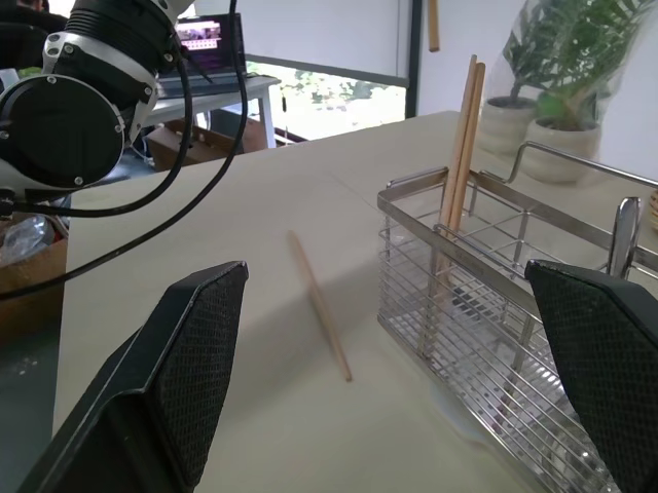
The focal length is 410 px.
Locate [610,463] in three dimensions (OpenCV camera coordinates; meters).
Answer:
(0.050, 0.038, 0.070)

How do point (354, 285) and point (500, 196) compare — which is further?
point (354, 285)

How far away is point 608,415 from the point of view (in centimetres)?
7.1

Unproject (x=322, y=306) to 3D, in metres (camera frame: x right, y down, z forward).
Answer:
(-0.002, 0.058, 0.393)

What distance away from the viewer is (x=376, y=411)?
0.299 meters

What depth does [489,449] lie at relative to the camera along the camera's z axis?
0.269 metres

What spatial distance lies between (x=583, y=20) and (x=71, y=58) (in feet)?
1.972

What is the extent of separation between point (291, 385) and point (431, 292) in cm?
13.5

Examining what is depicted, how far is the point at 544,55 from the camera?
57.3 cm

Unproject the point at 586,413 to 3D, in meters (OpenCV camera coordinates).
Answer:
(0.050, 0.032, 0.077)

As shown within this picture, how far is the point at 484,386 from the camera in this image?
0.263 m

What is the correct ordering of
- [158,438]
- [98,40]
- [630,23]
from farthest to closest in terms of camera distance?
[630,23]
[98,40]
[158,438]

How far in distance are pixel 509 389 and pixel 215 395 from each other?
0.230m

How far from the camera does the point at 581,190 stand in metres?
0.569

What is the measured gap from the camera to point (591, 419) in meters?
0.076

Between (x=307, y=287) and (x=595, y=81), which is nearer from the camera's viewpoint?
(x=307, y=287)

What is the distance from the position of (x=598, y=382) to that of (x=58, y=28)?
340 millimetres

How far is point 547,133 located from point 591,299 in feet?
1.933

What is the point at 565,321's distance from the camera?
8.5cm

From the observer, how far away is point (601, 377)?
2.86 inches

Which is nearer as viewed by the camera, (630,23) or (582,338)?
(582,338)

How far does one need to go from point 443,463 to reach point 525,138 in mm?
518

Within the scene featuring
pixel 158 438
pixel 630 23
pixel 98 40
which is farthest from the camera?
pixel 630 23
